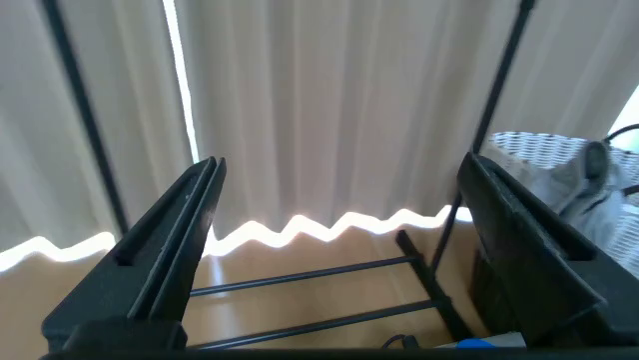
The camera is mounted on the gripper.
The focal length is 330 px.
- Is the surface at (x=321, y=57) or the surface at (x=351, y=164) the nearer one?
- the surface at (x=321, y=57)
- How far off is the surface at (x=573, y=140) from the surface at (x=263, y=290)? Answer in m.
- about 0.894 m
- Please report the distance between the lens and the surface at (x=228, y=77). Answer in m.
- about 0.809 m
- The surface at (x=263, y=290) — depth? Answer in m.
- about 0.933 m
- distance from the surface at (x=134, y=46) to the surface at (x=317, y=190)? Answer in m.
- about 0.621 m
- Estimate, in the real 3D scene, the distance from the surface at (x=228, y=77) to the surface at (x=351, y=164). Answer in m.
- about 0.442 m
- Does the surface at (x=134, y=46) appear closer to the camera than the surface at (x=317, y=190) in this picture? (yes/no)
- yes
